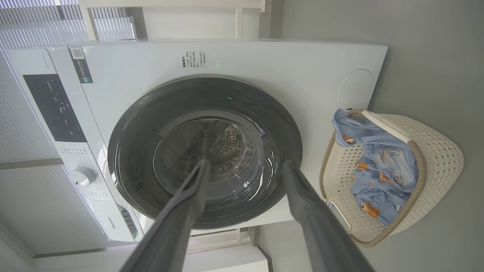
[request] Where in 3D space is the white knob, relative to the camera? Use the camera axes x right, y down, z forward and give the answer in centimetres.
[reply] (-37.9, 9.6, 43.7)
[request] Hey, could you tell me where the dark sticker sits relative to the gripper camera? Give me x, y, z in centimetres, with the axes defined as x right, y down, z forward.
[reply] (-29.5, -15.2, 32.1)
